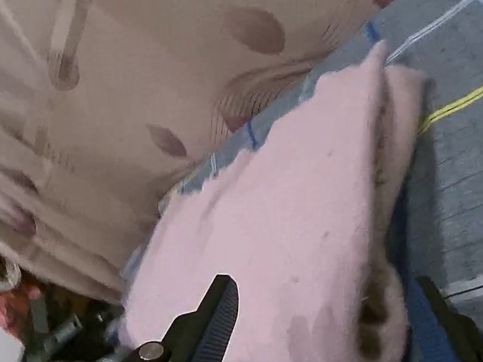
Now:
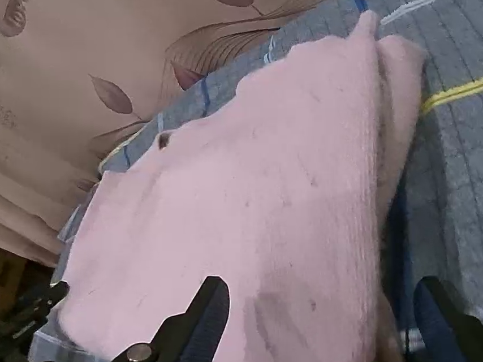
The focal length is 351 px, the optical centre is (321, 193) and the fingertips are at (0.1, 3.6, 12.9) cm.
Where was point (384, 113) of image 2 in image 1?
[386, 132]
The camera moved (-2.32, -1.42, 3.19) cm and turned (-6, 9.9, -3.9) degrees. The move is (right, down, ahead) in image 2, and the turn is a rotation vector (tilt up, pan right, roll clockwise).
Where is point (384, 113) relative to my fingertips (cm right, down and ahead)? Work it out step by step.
Match in image 1: (386, 132)
Lens distortion: small
With the camera's turn undone = (386, 132) rotated by (6, -9.9, 3.9) degrees = (331, 97)
Shift in x = 331 − 384 = -53 px
Pixels from centre = 331 − 321 = 10 px
Depth = (focal length × move right − pixels from centre × move ahead) / shift = (351 × (-2.32) − 10 × 3.19) / (-53) = (-814.32 − 31.9) / (-53) = -846.22 / (-53) = 16.0 cm
Right of the camera = (x − centre x) × depth / focal length = (384 − 321) × 16.0 / 351 = 2.9 cm
Down from the camera = (y − centre y) × depth / focal length = (113 − 193) × 16.0 / 351 = -3.6 cm
From the fingertips = (right, down, depth) − fingertips = (2.9, -3.6, 16.0) − (0.1, 3.6, 12.9) = (2.8, -7.2, 3.1) cm
Would closing now pinch that exact spot? no
